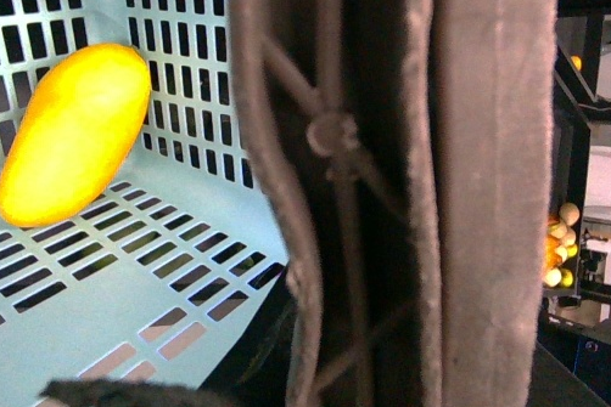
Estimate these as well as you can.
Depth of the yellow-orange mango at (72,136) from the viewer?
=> 266mm
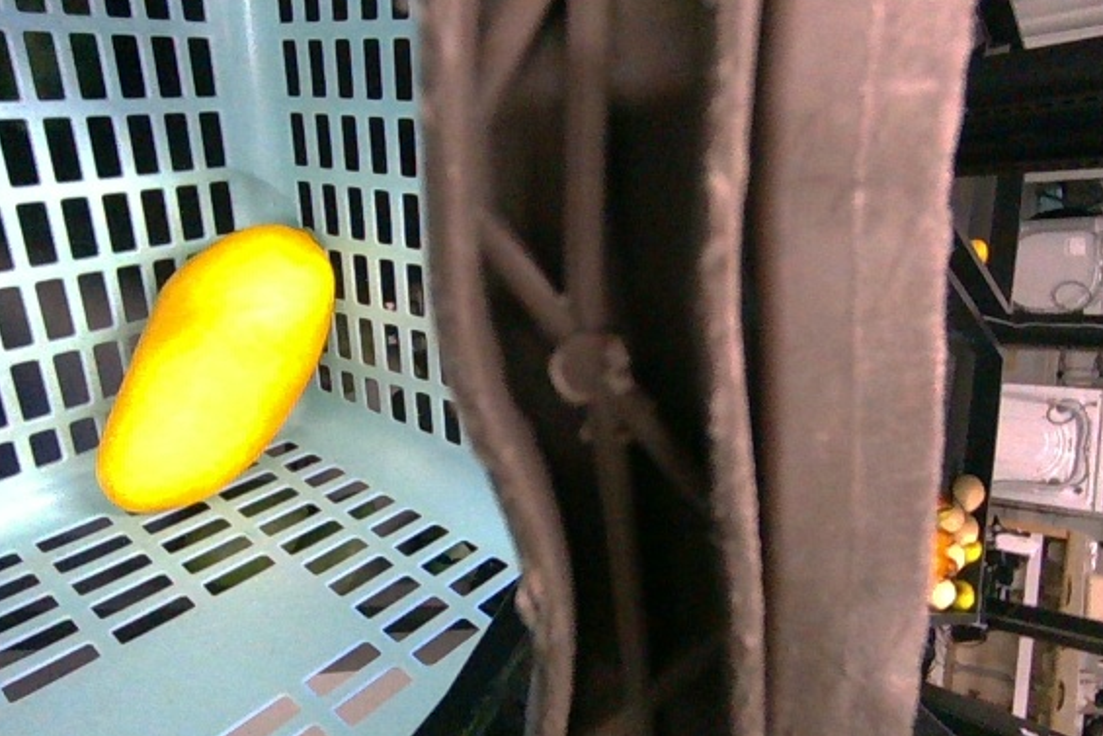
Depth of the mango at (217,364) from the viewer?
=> 275mm
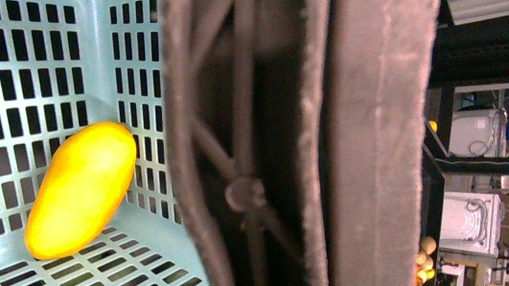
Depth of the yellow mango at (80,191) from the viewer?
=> 286mm
